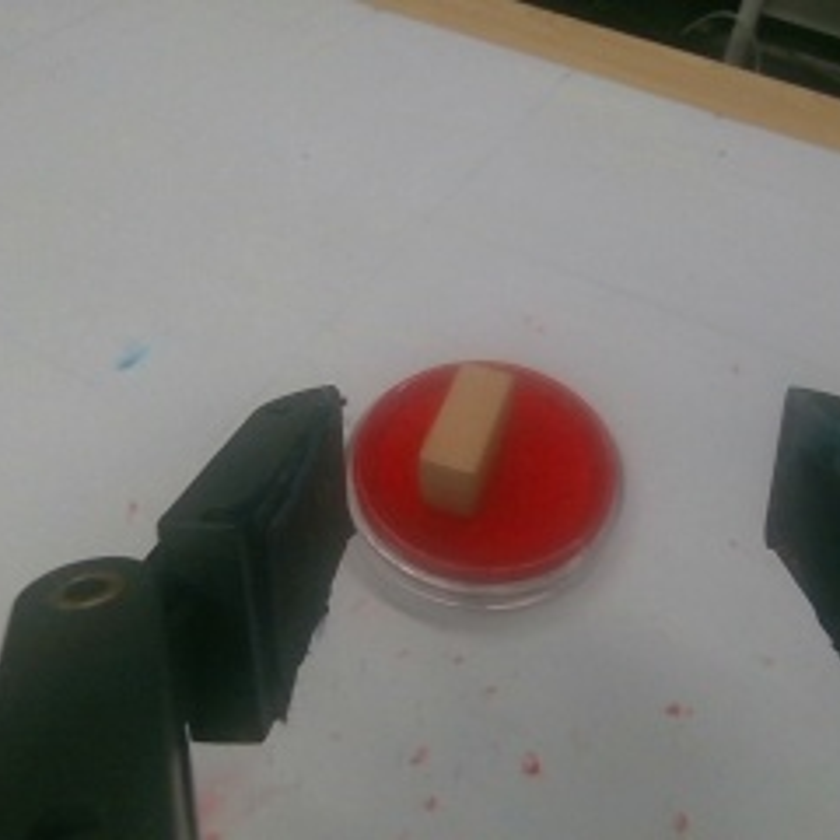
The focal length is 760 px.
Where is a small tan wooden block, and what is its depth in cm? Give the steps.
Position in the image: (460, 435)
Edges: (439, 509), (486, 366)
Size in pixels = sqrt((486 - 439)^2 + (509 - 366)^2) = 151 px
Actual size ≈ 4.1 cm
Depth = focal length * actual size / size in pixels = 760 * 4.1 / 151 = 20.6 cm
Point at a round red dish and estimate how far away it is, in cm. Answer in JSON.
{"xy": [484, 477], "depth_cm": 19.7}
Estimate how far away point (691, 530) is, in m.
0.227
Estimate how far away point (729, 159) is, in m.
0.352
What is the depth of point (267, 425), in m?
0.089
